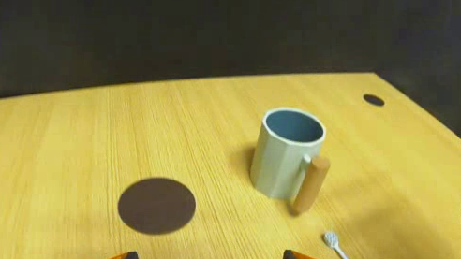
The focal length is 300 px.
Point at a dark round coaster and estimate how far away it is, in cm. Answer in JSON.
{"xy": [156, 205], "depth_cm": 33.4}
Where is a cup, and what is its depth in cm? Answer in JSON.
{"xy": [289, 167], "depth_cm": 31.7}
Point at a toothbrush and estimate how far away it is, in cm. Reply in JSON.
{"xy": [330, 236], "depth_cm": 30.2}
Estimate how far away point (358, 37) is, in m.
0.60
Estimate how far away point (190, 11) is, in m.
0.51
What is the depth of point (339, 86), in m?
0.63
